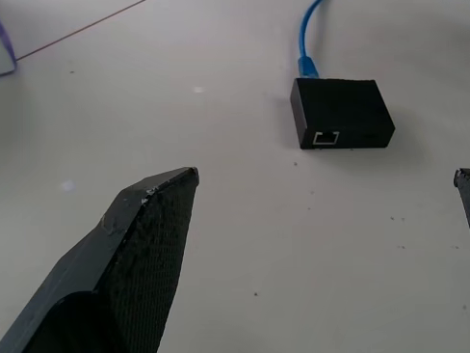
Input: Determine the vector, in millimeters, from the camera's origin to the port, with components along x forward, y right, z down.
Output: [211, 20, -7]
